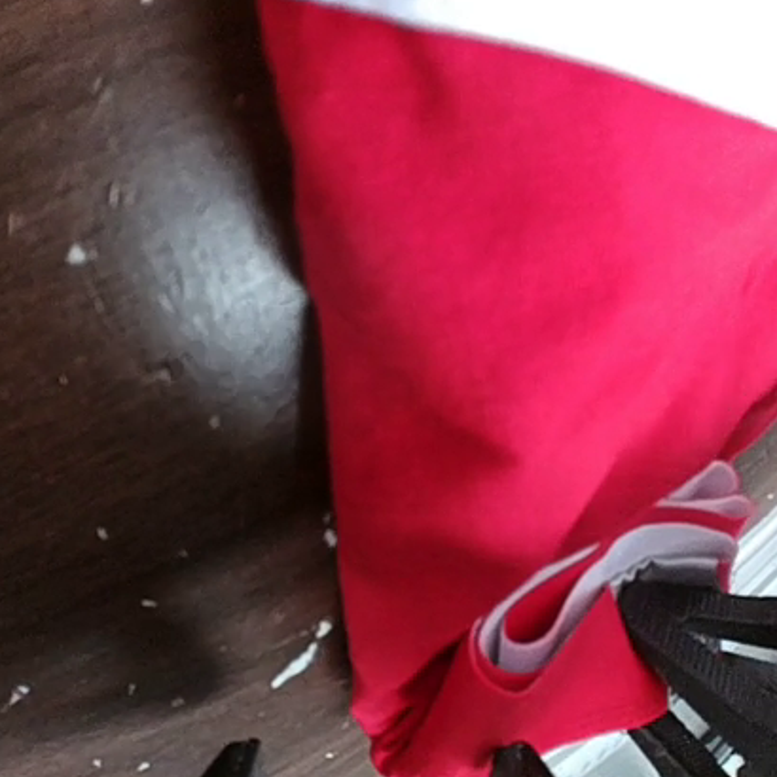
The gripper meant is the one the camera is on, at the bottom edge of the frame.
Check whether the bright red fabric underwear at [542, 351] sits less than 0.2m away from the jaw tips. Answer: Yes
